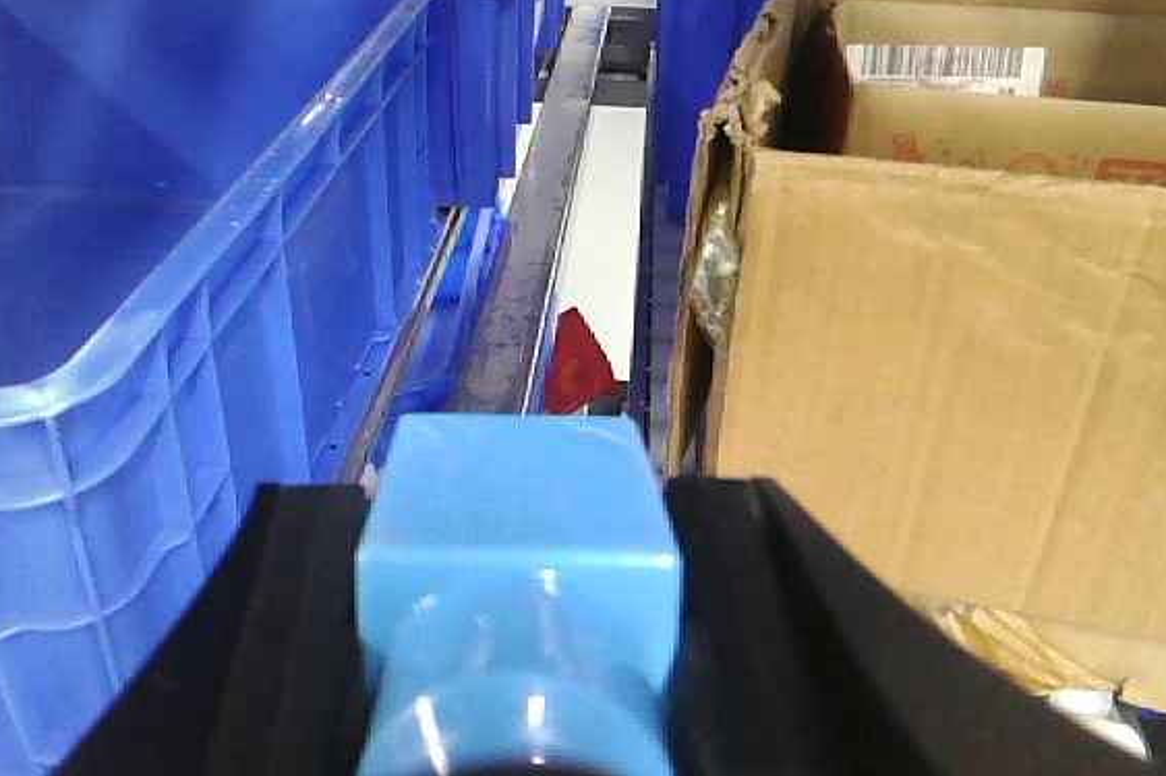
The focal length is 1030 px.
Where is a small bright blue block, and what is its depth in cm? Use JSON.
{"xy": [512, 510], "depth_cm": 9.7}
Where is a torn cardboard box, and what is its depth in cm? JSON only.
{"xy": [926, 336], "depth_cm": 32.0}
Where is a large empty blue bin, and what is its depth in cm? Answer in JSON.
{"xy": [162, 336], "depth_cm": 27.2}
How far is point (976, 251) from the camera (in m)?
0.30
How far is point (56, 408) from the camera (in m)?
0.23
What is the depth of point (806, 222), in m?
0.31
